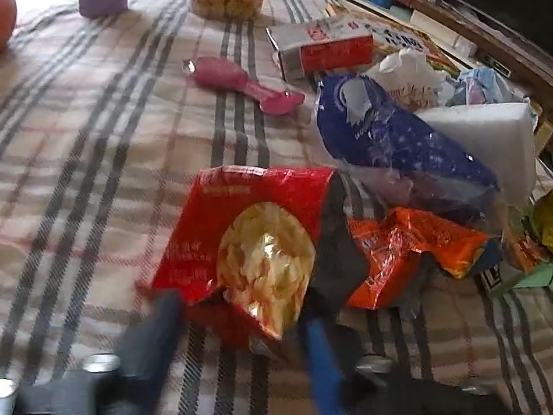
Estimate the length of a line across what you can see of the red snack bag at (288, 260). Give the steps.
Actual size ≈ 6.9 cm
Opposite edges: (181, 213), (353, 288)
Size in pixels = √((353 − 181)² + (288 − 213)²) = 188 px
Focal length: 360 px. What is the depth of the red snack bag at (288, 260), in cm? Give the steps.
Distance = focal length × actual size / size in pixels = 360 × 6.9 / 188 = 13.2 cm
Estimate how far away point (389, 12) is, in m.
1.355
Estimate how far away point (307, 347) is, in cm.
9.3
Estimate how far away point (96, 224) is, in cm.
16.3
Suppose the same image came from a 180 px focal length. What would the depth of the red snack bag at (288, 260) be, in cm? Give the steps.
Distance = focal length × actual size / size in pixels = 180 × 6.9 / 188 = 6.6 cm
